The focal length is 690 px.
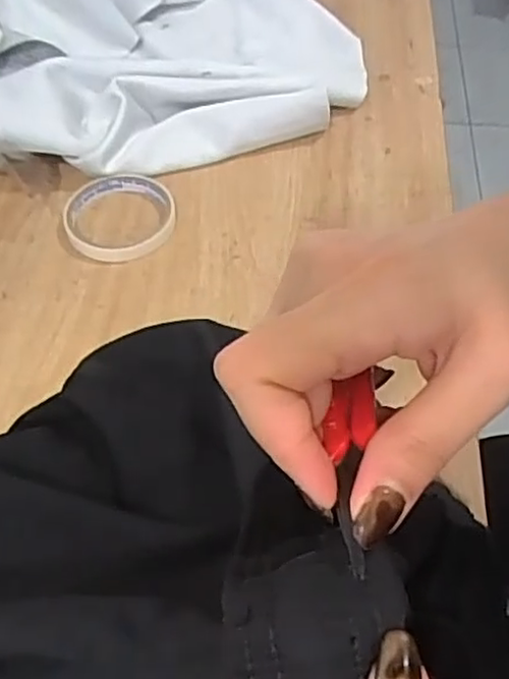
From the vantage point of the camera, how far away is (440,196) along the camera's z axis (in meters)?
0.581

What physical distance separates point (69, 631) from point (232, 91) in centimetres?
48.4

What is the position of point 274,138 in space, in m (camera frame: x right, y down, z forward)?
(0.017, -0.175, 0.613)

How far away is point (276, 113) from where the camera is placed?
0.601m

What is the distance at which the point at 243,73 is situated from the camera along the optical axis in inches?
24.56

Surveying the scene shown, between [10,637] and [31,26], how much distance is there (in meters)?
0.584

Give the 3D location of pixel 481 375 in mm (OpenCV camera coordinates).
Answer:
(58, 9, 178)

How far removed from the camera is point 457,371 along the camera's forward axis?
0.181m

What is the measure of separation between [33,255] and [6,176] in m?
0.089

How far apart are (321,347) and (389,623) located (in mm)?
69

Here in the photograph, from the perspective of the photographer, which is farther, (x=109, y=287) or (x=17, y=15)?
(x=17, y=15)

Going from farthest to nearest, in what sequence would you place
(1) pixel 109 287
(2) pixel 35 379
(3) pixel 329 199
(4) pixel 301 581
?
(3) pixel 329 199, (1) pixel 109 287, (2) pixel 35 379, (4) pixel 301 581

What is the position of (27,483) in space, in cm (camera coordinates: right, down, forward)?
(-12.7, 8.1, 38.5)

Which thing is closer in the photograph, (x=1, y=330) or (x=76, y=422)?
(x=76, y=422)

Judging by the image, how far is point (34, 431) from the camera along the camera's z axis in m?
0.424

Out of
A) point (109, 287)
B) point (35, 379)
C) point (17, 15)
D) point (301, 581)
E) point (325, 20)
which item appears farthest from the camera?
point (325, 20)

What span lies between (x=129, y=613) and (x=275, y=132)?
45.4cm

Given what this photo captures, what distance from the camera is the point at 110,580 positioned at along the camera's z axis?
352 mm

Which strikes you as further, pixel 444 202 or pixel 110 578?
pixel 444 202

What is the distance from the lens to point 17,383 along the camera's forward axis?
47.3cm

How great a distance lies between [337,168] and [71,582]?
0.400 metres

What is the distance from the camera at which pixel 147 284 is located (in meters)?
0.525

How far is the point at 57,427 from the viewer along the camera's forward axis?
419mm
